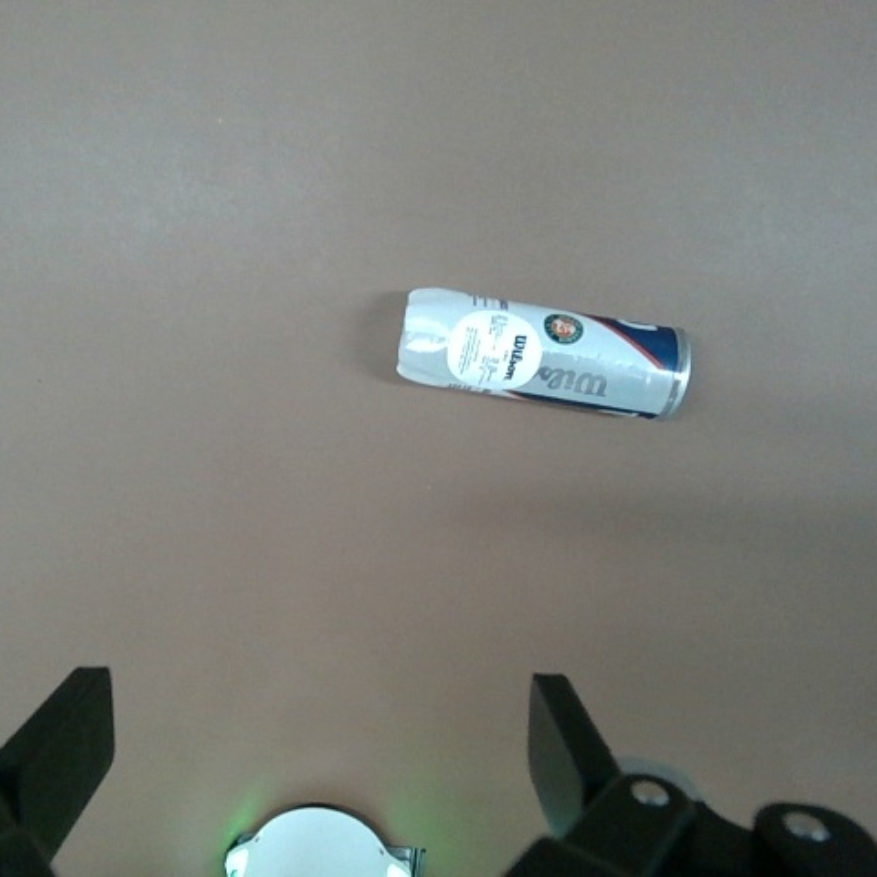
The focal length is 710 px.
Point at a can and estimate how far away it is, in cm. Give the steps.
Location: (468, 342)
Opposite edges: (402, 331), (688, 379)
Span in pixels = √((688 − 402)² + (379 − 331)²) = 290 px
Real span ≈ 21.9 cm
Depth = focal length × real span ÷ span in pixels = 710 × 21.9 ÷ 290 = 53.6 cm
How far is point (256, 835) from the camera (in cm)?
71.2
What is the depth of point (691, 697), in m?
0.66
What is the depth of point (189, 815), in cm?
72.2
